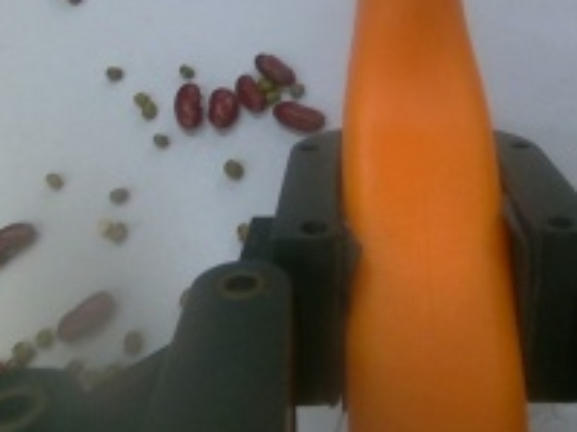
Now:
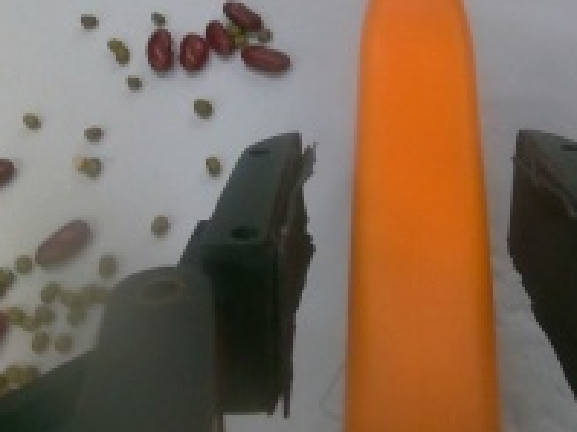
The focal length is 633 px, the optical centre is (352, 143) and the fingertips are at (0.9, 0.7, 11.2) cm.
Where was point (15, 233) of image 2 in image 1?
[37, 304]
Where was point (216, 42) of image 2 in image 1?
[246, 97]
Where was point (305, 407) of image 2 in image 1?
out of view
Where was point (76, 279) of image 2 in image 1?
[101, 356]
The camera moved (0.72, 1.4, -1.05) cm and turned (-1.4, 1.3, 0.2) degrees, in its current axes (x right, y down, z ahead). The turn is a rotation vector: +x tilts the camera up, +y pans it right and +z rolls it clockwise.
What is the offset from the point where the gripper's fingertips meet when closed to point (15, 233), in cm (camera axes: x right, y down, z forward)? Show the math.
Same point in image 1: (37, 304)
Lens distortion: small
Corrected for the turn = (37, 304) rotated by (1.4, -1.3, -0.2) degrees = (21, 291)
Parallax in y = 291 - 233 = 58 px
Pixels from centre = 291 - 143 = 148 px
Depth = (focal length · move down - pixels from centre · move ahead) / parallax = (633 · 1.4 - 148 · (-1.05)) / 58 = (886.2 - (-155.4)) / 58 = 1041.6 / 58 = 18.0 cm
Right of the camera = (x - centre x) · depth / focal length = (15 - 352) · 18.0 / 633 = -9.6 cm
Down from the camera = (y - centre y) · depth / focal length = (233 - 143) · 18.0 / 633 = 2.6 cm
Offset = (right, down, depth) - fingertips = (-9.6, 2.6, 18.0) - (0.9, 0.7, 11.2) = (-10.5, 1.9, 6.8) cm
Would closing now pinch that exact spot? no
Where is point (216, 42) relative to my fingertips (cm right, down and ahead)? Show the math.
Same point in image 1: (246, 97)
Lens distortion: small
Corrected for the turn = (246, 97) rotated by (1.4, -1.3, -0.2) degrees = (231, 82)
Parallax in y = 82 - 42 = 40 px
Pixels from centre = 82 - 143 = -61 px
Depth = (focal length · move down - pixels from centre · move ahead) / parallax = (633 · 1.4 - (-61) · (-1.05)) / 40 = (886.2 - 64.05) / 40 = 822.15 / 40 = 20.6 cm
Right of the camera = (x - centre x) · depth / focal length = (216 - 352) · 20.6 / 633 = -4.4 cm
Down from the camera = (y - centre y) · depth / focal length = (42 - 143) · 20.6 / 633 = -3.3 cm
Offset = (right, down, depth) - fingertips = (-4.4, -3.3, 20.6) - (0.9, 0.7, 11.2) = (-5.3, -4.0, 9.4) cm
Would closing now pinch that exact spot? no
